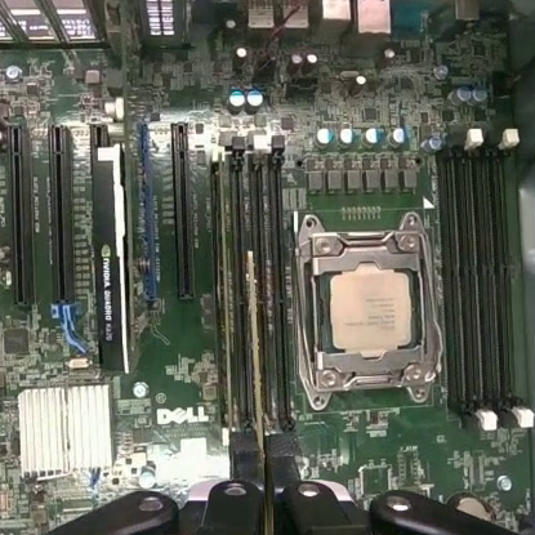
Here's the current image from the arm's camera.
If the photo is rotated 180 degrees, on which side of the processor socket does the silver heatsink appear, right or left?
right
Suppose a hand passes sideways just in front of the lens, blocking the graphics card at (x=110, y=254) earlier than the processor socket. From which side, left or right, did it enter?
left
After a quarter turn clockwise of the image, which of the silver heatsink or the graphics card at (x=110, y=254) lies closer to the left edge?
the silver heatsink
